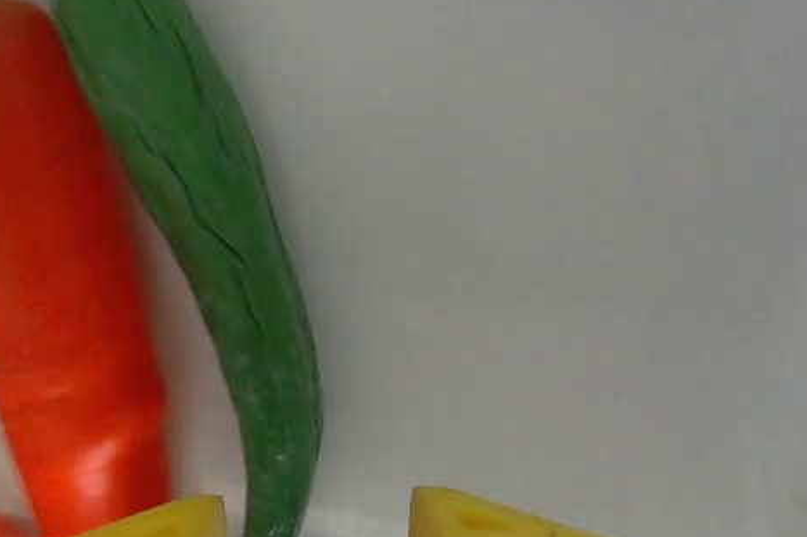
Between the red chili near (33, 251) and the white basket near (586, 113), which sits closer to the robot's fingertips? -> The red chili
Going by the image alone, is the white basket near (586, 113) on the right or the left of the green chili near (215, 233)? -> Right
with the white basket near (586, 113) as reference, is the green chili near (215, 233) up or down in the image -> Down
